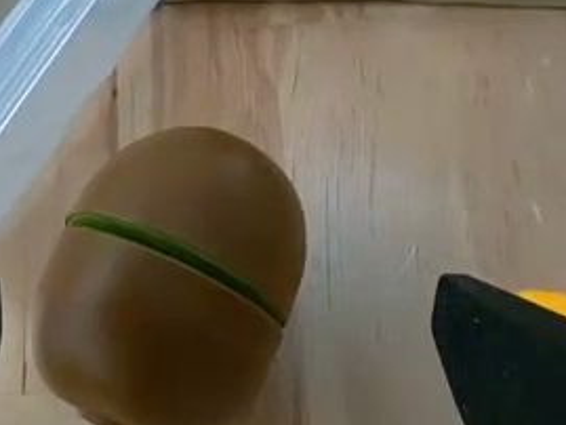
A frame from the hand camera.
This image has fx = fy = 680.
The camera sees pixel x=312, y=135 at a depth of 18.3 centimetres.
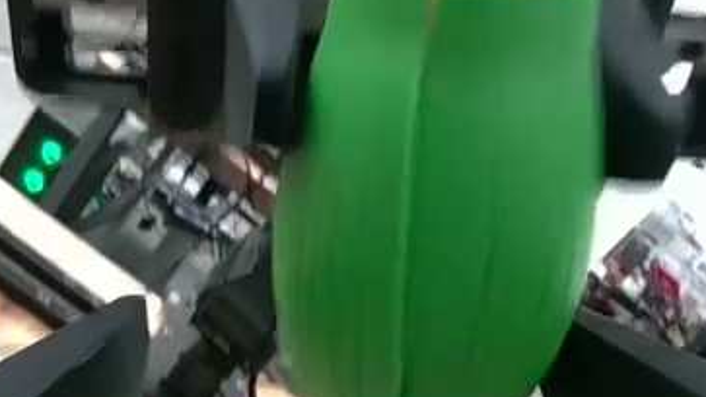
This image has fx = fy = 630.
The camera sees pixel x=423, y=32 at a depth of 7.4 centimetres.
